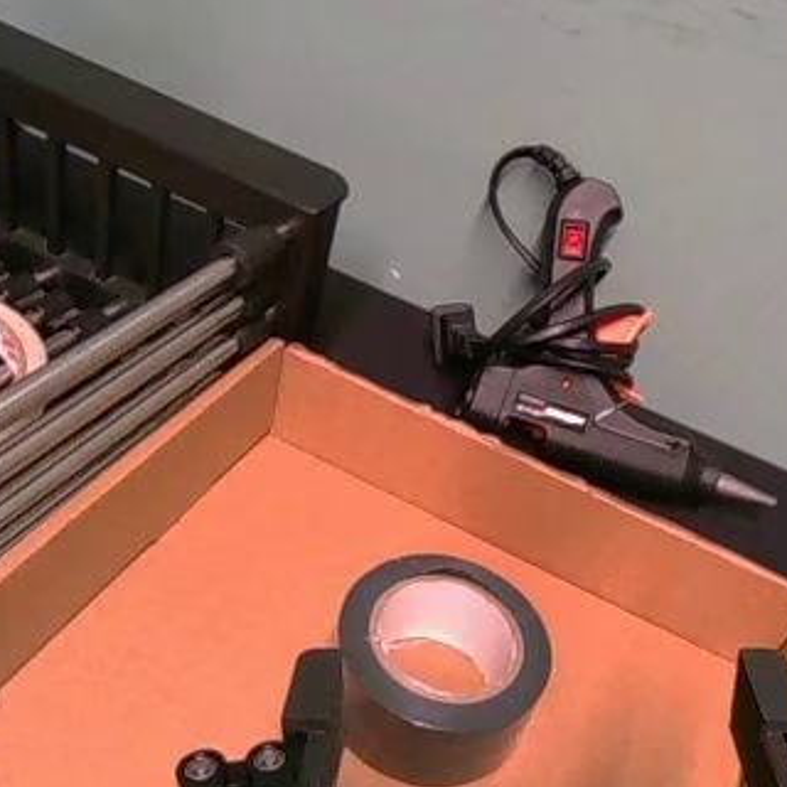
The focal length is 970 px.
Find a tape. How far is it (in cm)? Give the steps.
Location: (443, 645)
Endpoints: (445, 557), (445, 785)
Size in the image = 785 - 557 = 228 px
Actual size ≈ 6.2 cm
Depth = focal length * actual size / size in the image = 970 * 6.2 / 228 = 26.4 cm
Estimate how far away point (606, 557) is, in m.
0.318
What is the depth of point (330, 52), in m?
0.399
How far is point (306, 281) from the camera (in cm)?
32.1
